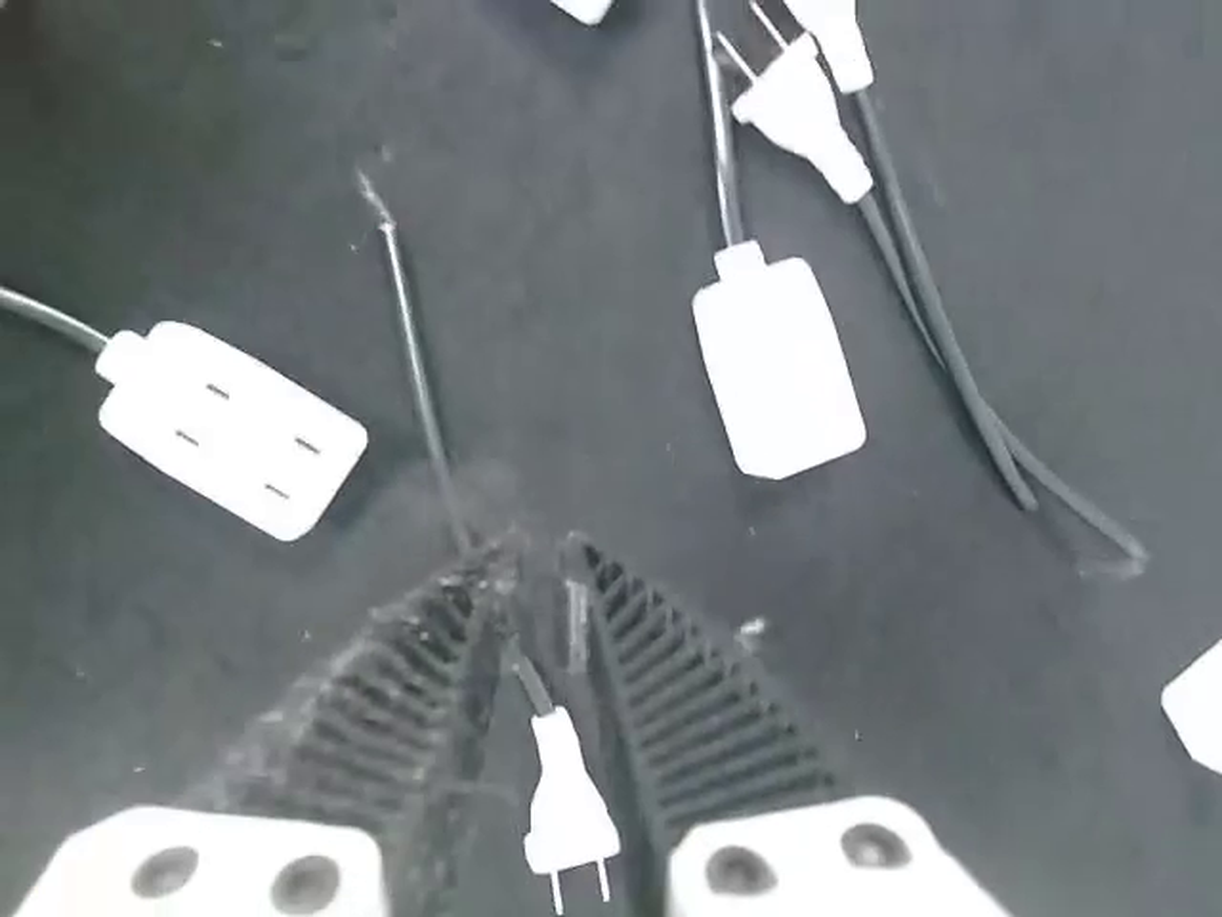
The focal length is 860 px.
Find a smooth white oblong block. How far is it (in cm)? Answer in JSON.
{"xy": [776, 363], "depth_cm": 21.9}
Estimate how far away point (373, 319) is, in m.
0.209
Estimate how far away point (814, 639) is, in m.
0.245
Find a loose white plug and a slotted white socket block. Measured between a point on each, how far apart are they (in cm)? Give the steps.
Loose white plug: at (799, 106), depth ~ 21.6 cm
Slotted white socket block: at (228, 426), depth ~ 18.9 cm
Difference in the image plane ~ 15.3 cm
Depth difference = 21.6 - 18.9 = 2.7 cm
Straight-line distance = sqrt(difference in the image plane**2 + depth difference**2) = sqrt(15.3**2 + 2.7**2) = 15.5 cm
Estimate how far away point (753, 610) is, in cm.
24.0
